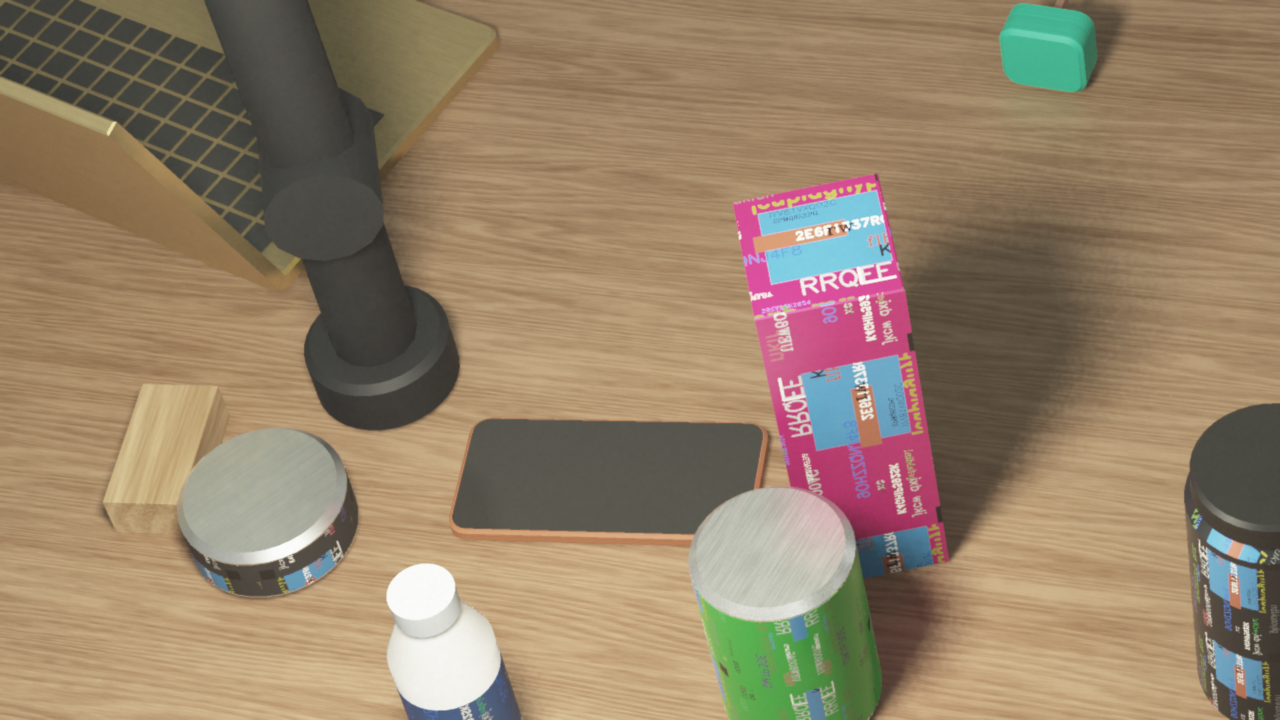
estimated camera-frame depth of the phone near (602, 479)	1.7 metres
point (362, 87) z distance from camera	1.9 metres
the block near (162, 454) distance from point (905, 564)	0.4 metres
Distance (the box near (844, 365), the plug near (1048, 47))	0.3 metres
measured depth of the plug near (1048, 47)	1.8 metres
